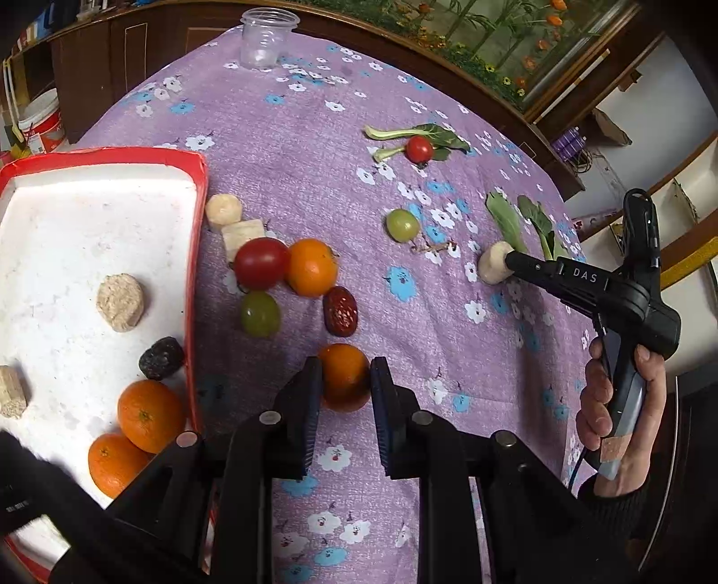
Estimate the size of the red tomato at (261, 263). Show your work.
Physical span ~ 2.8 cm
Endpoints: (261, 237), (261, 289)
Apparent span = 289 - 237 = 52 px
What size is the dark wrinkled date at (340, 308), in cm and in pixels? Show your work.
Physical span ~ 3.1 cm
Endpoints: (339, 286), (342, 336)
Apparent span = sqrt((342 - 339)**2 + (336 - 286)**2) = 50 px
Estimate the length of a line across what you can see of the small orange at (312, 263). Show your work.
Physical span ~ 3.4 cm
Endpoints: (309, 296), (315, 239)
Apparent span = sqrt((315 - 309)**2 + (296 - 239)**2) = 57 px
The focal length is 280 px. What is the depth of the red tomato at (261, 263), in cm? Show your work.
Depth = focal length * physical span / apparent span = 280 * 2.8 / 52 = 15.1 cm
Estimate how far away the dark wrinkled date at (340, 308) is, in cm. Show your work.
Depth = focal length * physical span / apparent span = 280 * 3.1 / 50 = 17.4 cm
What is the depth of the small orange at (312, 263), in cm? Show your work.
Depth = focal length * physical span / apparent span = 280 * 3.4 / 57 = 16.7 cm
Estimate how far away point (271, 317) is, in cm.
14.8
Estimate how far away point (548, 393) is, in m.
0.241
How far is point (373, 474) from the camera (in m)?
0.150
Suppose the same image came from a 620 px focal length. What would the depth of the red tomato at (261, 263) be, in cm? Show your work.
Depth = focal length * physical span / apparent span = 620 * 2.8 / 52 = 33.4 cm
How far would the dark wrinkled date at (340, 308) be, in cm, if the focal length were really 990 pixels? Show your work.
Depth = focal length * physical span / apparent span = 990 * 3.1 / 50 = 61.4 cm
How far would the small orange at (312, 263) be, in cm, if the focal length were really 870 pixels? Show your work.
Depth = focal length * physical span / apparent span = 870 * 3.4 / 57 = 51.9 cm
